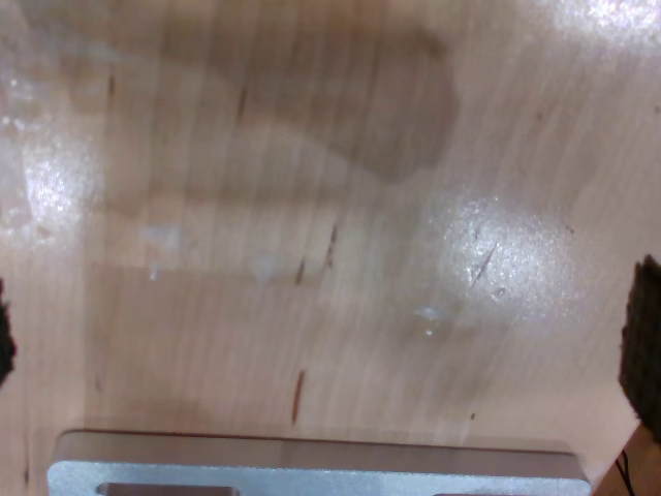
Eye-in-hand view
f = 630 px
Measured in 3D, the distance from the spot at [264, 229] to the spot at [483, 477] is 0.079 meters.
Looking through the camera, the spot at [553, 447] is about 0.150 meters away.
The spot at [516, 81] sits 0.100 meters from the camera.
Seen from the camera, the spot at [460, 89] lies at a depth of 0.100 meters.
